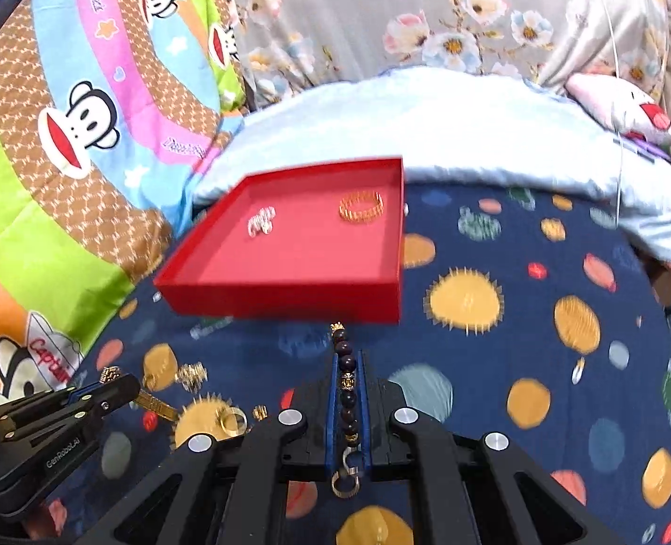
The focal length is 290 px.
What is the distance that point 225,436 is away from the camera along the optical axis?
0.592ft

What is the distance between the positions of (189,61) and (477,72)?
0.974 m

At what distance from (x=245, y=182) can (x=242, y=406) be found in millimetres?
332

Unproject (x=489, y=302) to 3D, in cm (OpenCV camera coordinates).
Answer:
(12.9, 2.4, 22.0)

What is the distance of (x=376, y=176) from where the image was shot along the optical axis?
15.13 inches

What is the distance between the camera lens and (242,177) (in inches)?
16.19

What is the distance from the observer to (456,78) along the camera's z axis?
0.800 m

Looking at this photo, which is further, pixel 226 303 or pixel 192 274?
pixel 192 274

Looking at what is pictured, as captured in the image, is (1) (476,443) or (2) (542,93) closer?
(1) (476,443)

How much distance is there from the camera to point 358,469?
0.492ft

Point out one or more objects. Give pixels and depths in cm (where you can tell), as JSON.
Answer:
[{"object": "black bead bracelet", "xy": [347, 391]}, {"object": "gold link bracelet", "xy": [108, 375]}, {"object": "red tray", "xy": [290, 296], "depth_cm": 22.3}]

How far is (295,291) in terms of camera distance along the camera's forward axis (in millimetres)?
218

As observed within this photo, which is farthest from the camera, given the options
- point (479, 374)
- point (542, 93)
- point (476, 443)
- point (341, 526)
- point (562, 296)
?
point (542, 93)

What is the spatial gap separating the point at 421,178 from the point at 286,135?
1.121 feet

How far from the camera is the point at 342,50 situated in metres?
0.869

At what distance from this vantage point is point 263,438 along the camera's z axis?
0.068 metres

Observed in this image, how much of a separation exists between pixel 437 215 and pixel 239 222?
0.272 metres

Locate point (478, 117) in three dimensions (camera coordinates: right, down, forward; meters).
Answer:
(0.316, -0.356, 0.534)
